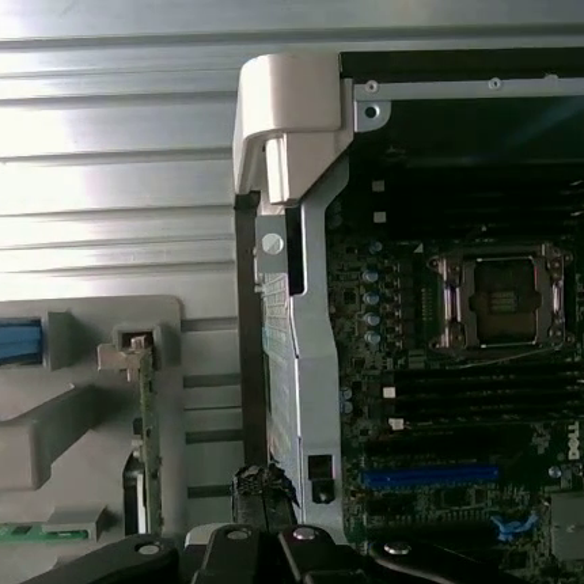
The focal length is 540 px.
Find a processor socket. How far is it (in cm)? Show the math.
Position in the image: (501, 291)
Edge pixels: (442, 299), (562, 299)
Size in pixels = 562 − 442 = 120 px
Physical size ≈ 8.4 cm
Depth = focal length × physical size ÷ size in pixels = 540 × 8.4 ÷ 120 = 37.8 cm
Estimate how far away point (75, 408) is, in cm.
32.8
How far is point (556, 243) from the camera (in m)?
0.363
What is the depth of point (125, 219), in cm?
37.4
